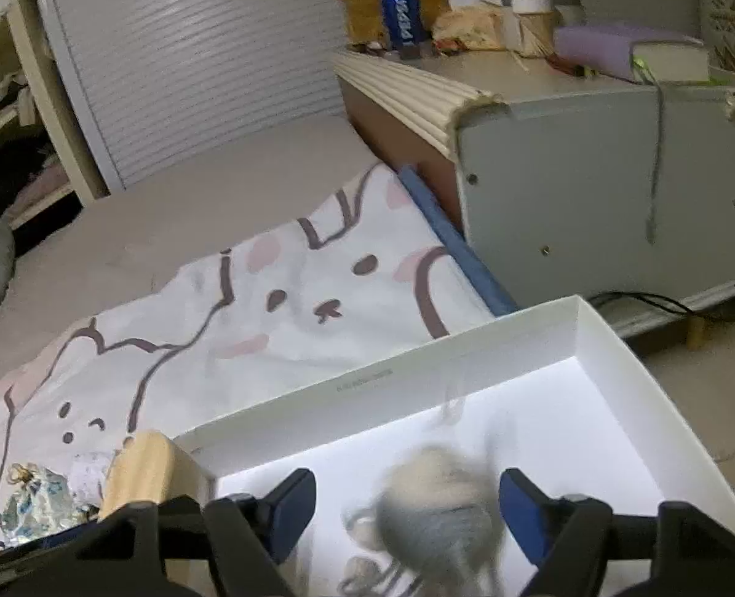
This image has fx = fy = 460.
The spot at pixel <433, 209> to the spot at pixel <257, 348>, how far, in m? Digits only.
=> 0.190
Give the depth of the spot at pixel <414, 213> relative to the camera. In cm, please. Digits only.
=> 39.7
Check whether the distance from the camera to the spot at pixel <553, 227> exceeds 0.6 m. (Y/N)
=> N
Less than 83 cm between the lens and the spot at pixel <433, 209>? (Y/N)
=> Y
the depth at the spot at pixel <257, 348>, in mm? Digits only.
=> 372
